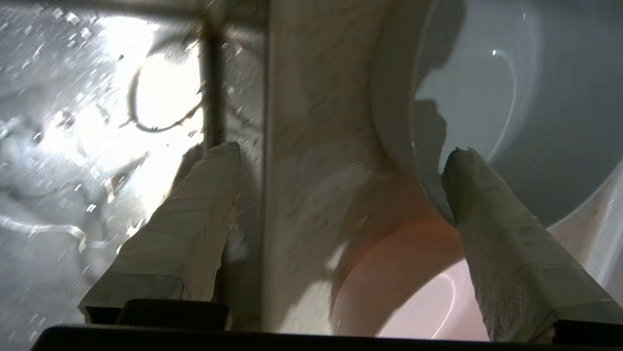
**Need depth of the spot at pixel (70, 299) from the camera. Report lengths in inches. Format: JSON**
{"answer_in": 12.7}

**Say the depth of the spot at pixel (111, 248). Report lengths in inches. Format: JSON**
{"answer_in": 12.6}

**I'd like the distance from the camera to the spot at pixel (73, 300). Report lengths in inches. Format: JSON**
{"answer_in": 12.8}

